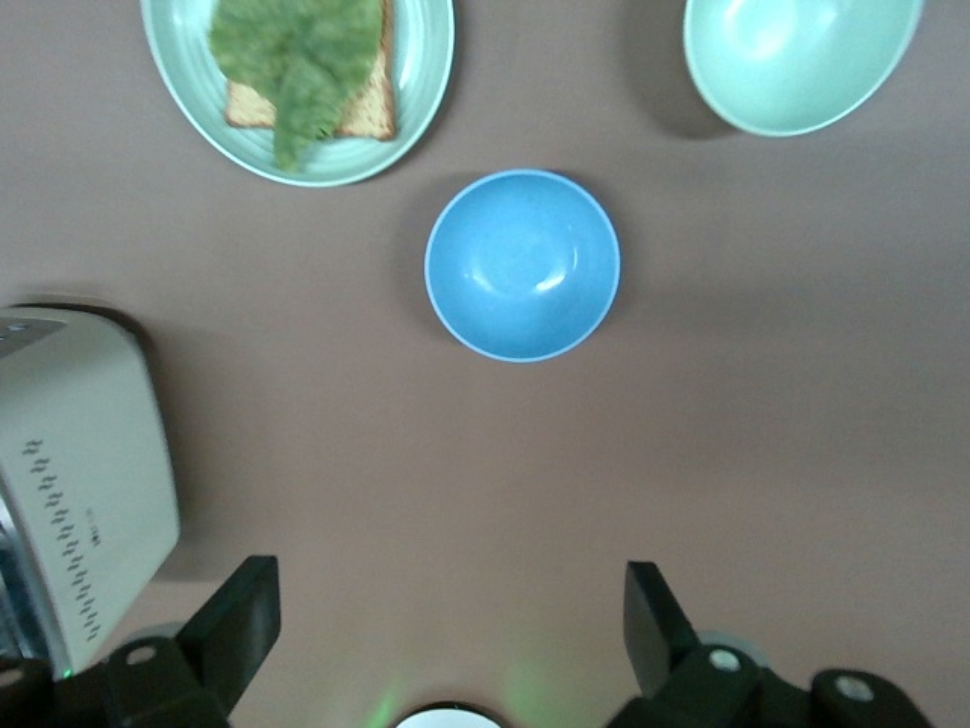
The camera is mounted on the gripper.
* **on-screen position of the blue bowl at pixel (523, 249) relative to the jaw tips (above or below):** above
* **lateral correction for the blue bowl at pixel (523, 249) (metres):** right: 0.035
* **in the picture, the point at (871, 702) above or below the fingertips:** below
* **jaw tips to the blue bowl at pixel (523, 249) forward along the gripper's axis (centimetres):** 28.8
